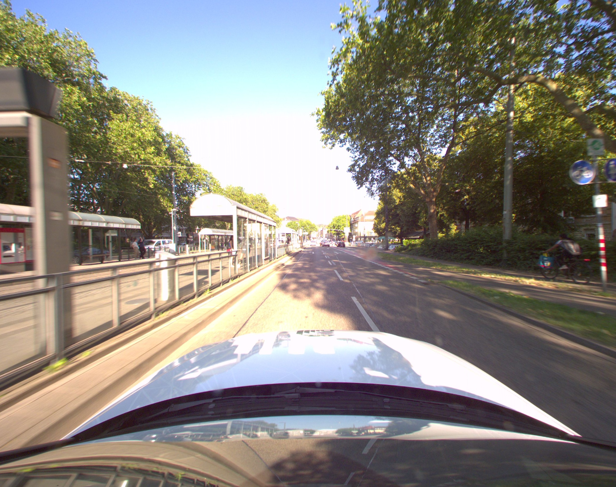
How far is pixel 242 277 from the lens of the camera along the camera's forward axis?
829cm

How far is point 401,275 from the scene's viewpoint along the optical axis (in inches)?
405

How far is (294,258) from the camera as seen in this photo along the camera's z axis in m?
19.4

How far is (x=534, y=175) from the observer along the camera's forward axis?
21.6 meters

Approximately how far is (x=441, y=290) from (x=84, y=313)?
8526mm

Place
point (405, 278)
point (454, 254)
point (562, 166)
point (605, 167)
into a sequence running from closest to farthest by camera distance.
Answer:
point (605, 167) → point (405, 278) → point (454, 254) → point (562, 166)

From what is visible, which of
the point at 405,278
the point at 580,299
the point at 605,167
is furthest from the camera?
the point at 405,278

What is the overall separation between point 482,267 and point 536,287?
533 centimetres

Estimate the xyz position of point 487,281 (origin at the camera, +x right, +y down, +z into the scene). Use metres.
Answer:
(6.03, 1.34, 7.93)

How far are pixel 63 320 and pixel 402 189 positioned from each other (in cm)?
2770

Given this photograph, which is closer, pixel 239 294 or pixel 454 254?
pixel 239 294

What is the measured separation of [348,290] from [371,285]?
121cm

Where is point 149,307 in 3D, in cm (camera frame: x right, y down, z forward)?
(-313, 124, 444)

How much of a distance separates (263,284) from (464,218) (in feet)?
106

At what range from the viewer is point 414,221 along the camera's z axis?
40.8m

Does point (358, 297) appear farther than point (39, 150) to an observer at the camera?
Yes

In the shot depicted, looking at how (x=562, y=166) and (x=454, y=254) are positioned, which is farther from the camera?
(x=562, y=166)

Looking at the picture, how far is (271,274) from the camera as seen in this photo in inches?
415

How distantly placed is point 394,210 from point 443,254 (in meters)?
34.1

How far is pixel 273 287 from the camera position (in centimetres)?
776

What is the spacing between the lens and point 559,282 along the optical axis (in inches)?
273

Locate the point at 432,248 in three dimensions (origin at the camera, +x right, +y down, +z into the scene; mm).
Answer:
(9659, 477, 18464)

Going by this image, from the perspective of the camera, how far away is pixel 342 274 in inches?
414
